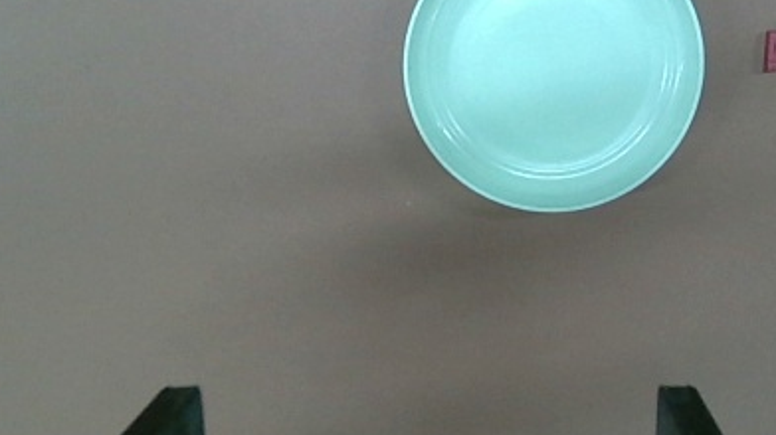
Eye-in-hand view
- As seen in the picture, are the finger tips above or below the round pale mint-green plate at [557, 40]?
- Below
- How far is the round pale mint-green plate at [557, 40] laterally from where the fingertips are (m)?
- Right 0.061 m
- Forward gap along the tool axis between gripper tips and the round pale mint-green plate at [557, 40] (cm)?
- 36.6 cm
